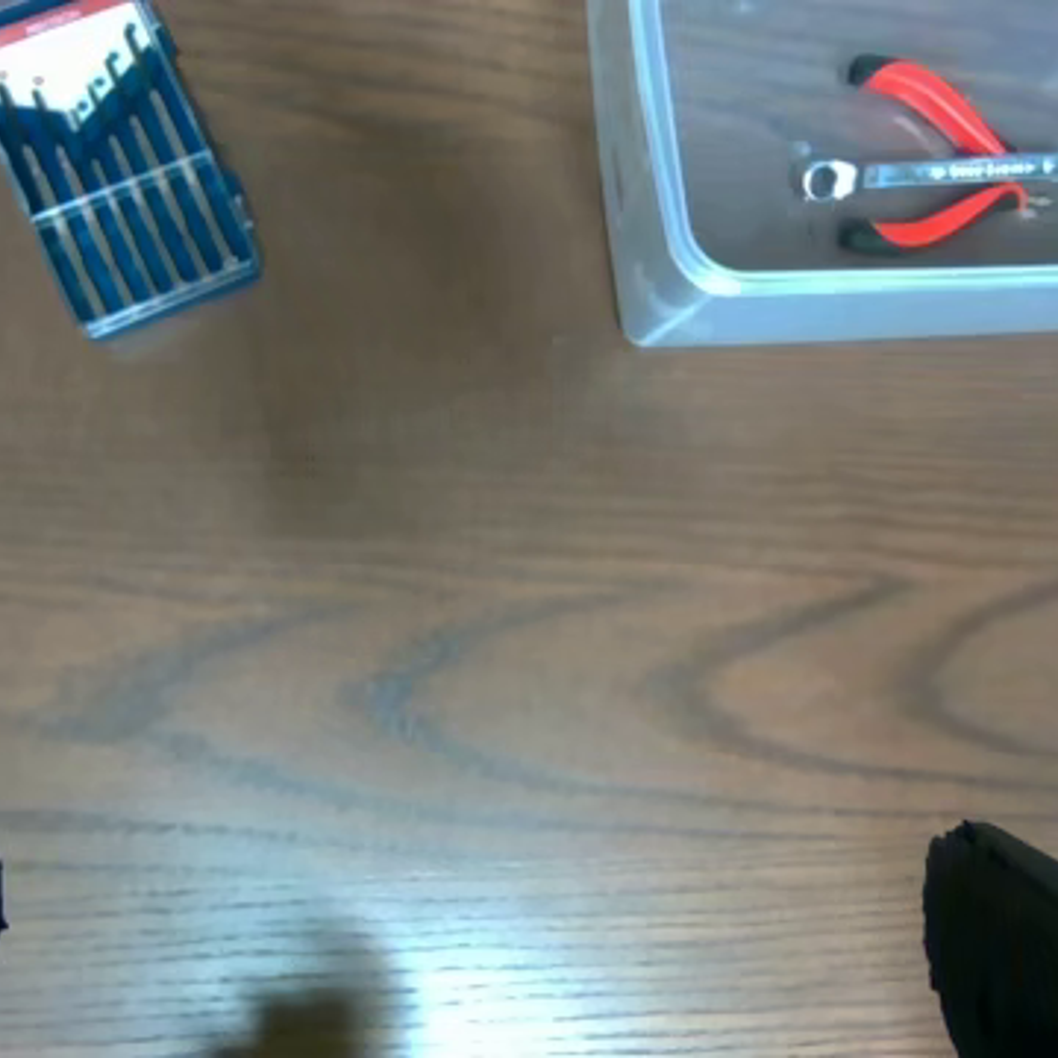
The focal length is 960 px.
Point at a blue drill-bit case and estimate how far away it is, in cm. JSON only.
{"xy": [127, 189], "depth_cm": 34.5}
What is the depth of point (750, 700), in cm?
36.2
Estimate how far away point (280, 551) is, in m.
0.347
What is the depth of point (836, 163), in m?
0.386
